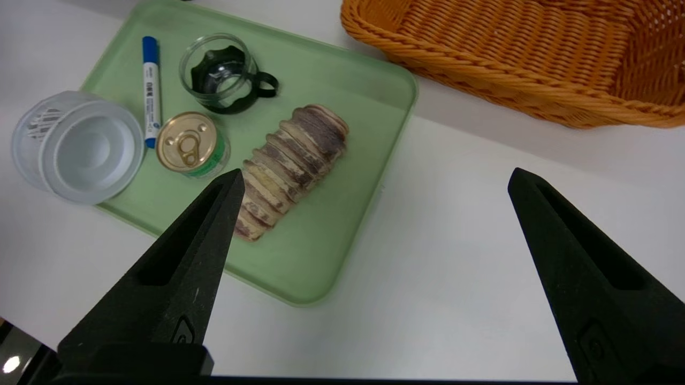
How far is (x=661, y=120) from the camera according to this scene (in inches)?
9.79

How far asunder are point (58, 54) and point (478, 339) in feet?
1.96

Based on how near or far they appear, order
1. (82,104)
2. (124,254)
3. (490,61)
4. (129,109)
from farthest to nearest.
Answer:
(129,109) > (124,254) > (82,104) > (490,61)

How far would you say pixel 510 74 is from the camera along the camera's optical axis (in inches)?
10.78

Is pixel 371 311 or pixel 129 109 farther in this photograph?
pixel 129 109

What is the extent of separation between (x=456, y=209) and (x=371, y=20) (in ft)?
0.67

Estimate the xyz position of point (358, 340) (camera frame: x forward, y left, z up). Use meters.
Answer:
(0.314, -0.012, -0.132)

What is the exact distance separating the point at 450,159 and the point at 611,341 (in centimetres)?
29.4

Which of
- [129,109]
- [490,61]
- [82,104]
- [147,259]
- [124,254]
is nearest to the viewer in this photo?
[147,259]

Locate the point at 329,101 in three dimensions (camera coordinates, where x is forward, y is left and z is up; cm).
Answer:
(38.2, 1.8, 10.2)

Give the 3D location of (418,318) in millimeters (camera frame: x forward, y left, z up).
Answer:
(313, -66, -112)

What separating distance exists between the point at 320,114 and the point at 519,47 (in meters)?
0.22

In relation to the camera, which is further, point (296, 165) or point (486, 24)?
point (486, 24)

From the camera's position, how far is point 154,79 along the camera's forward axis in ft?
1.33

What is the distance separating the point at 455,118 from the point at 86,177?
378 millimetres

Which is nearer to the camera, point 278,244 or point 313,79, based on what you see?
point 278,244

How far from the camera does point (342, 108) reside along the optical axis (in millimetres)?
378

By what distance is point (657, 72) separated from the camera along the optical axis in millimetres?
294

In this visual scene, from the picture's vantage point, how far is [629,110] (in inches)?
10.00

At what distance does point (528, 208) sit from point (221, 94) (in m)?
0.31

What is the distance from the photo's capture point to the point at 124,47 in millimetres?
438

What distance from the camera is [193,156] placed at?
0.34 metres

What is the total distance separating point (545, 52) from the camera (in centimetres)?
35.8
